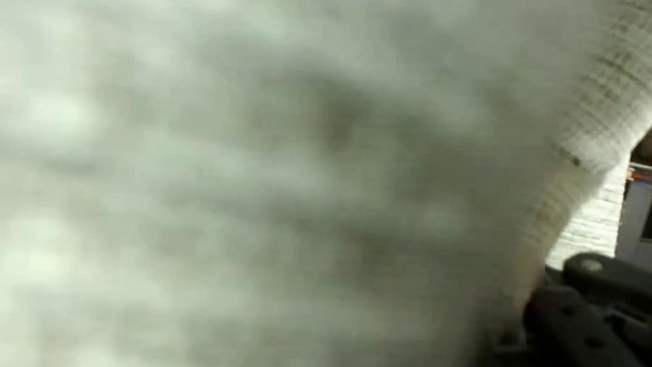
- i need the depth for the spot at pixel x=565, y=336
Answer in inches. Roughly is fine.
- About 4 in
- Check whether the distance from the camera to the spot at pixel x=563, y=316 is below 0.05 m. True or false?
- False
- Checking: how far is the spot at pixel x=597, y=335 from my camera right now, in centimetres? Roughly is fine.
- About 9 cm
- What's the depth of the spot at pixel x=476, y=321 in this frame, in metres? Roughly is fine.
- About 0.09 m
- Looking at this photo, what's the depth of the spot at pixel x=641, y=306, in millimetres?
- About 107 mm
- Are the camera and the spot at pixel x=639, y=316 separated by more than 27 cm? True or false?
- False
